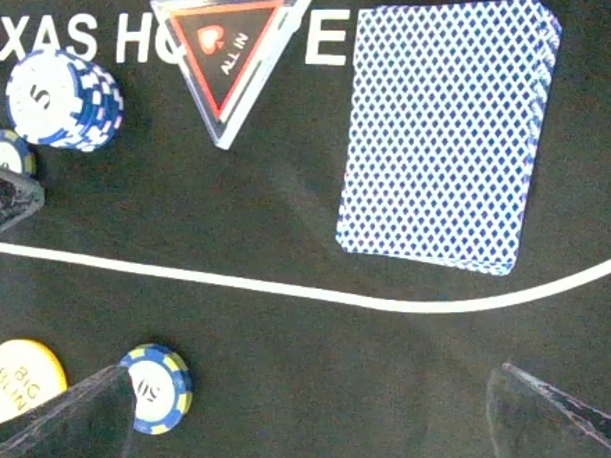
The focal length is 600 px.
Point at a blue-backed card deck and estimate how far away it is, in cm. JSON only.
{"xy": [449, 138], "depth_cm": 21.0}
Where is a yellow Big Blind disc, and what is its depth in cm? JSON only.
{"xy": [22, 378], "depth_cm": 30.1}
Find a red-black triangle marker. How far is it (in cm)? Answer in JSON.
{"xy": [228, 57], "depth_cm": 24.8}
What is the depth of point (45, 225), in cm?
29.6
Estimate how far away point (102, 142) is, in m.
0.28
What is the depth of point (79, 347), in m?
0.29
